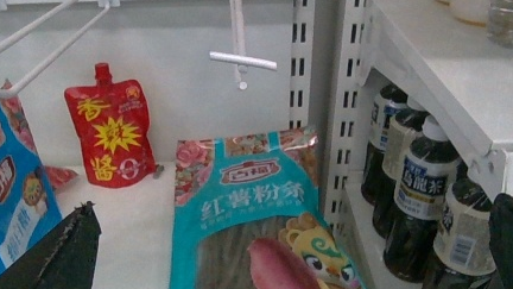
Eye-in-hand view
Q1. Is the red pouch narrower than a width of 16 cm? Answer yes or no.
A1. Yes.

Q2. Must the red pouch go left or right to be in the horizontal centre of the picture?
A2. Right.

